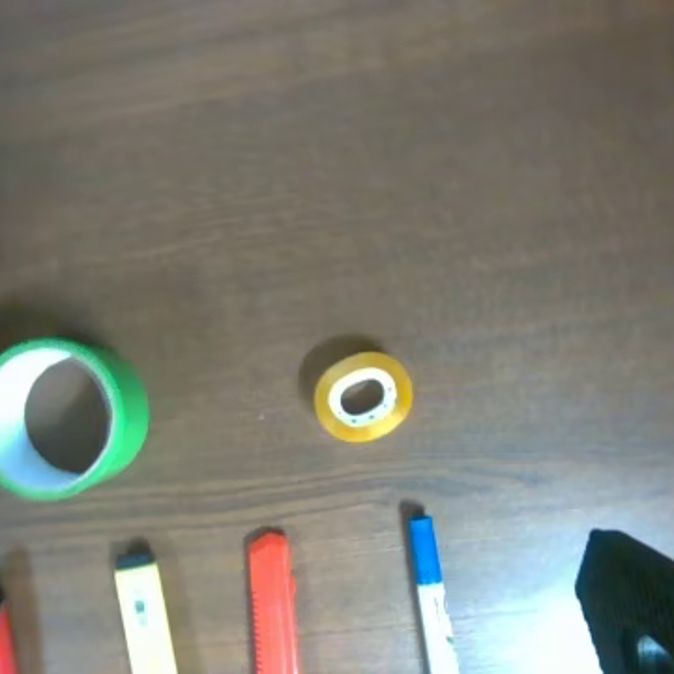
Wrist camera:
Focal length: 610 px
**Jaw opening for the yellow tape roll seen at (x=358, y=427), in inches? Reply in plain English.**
That'd be about 2.2 in.

